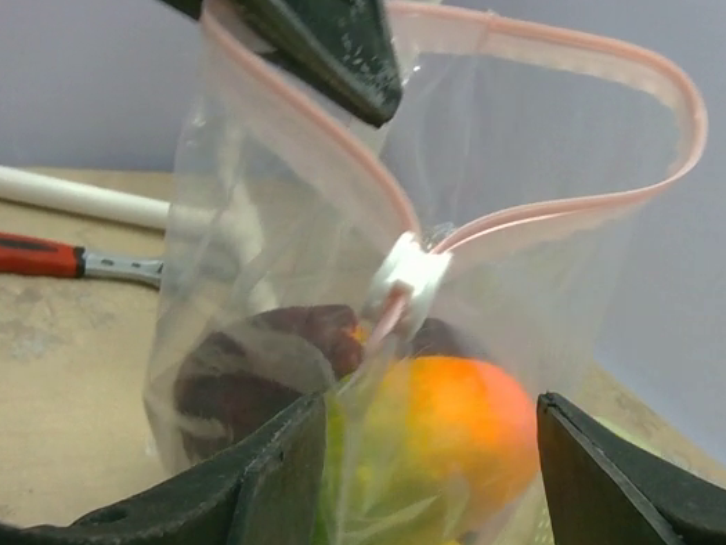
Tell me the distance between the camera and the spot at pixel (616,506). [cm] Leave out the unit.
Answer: 7.7
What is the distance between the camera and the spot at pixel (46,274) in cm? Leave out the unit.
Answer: 46.9
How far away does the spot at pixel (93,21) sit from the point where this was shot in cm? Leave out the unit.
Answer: 58.1
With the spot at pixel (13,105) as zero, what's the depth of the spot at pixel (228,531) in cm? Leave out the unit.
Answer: -50.0
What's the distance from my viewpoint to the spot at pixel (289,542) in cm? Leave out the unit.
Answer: 10.8
